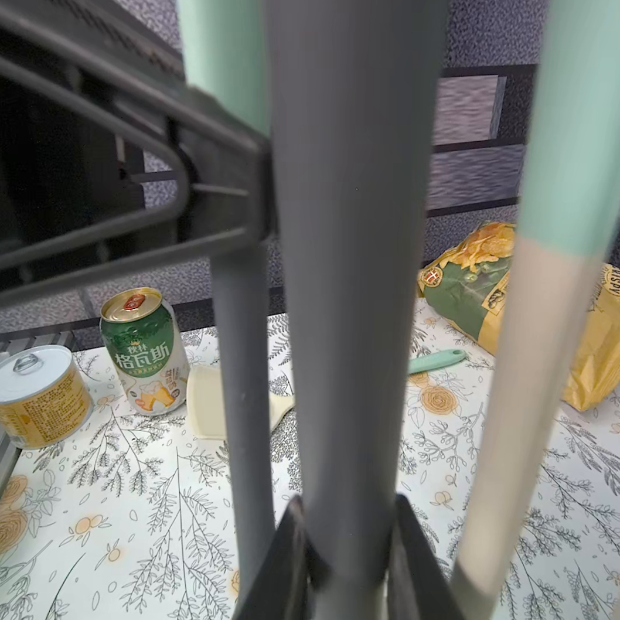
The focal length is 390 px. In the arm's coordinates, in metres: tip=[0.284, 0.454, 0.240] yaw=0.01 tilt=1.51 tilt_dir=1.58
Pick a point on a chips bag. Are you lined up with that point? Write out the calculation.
Chips bag: pixel (463, 283)
Where the gripper would land if lowered vertically: below the picture
Offset right in the picture ≈ 0.144 m
Offset up in the picture ≈ 0.366 m
Picture right, in the arm's axes = (cos(yaw), sin(yaw)) = (cos(0.01), sin(0.01)) = (1.000, 0.010)
Picture up, in the arm's axes = (-sin(yaw), cos(yaw)) = (-0.010, 1.000)
Move = offset right × picture right + offset up × picture up = 0.144 × (1.000, 0.010) + 0.366 × (-0.010, 1.000) = (0.140, 0.367) m
Goal = tip + move = (0.284, 0.454) + (0.140, 0.367) = (0.424, 0.821) m
Distance to move = √(0.140² + 0.367²) = 0.393 m
Lined up (within 0.02 m)? 0.393 ≥ 0.02, so no
